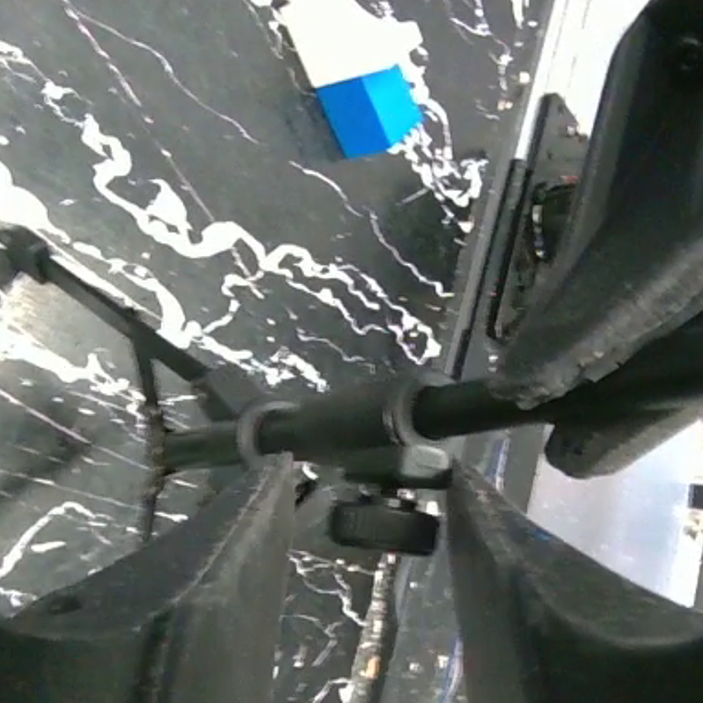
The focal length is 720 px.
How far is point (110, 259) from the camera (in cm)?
28.1
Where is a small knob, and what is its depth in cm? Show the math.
Location: (389, 522)
Endpoints: (380, 552), (386, 499)
Apparent size = √((386 - 380)² + (552 - 499)²) = 53 px
Physical size ≈ 1.1 cm
Depth = focal length × physical size / apparent size = 720 × 1.1 / 53 = 14.9 cm
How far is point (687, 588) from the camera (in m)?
0.858
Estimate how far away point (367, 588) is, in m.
0.409
